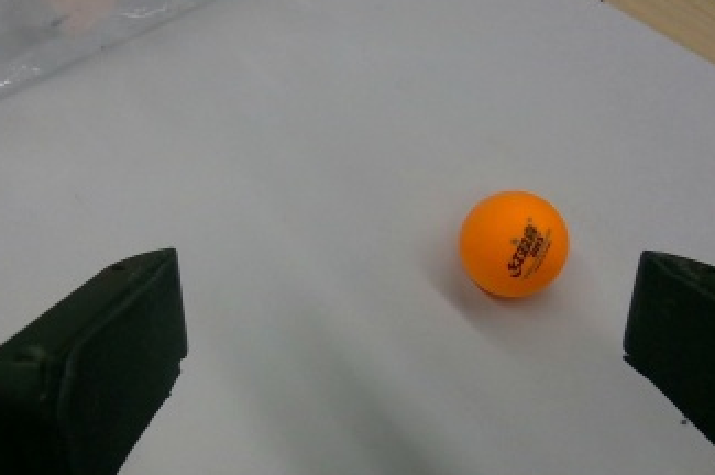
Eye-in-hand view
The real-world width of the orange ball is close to 1.5 inches.
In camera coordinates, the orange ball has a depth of 6.4 inches.
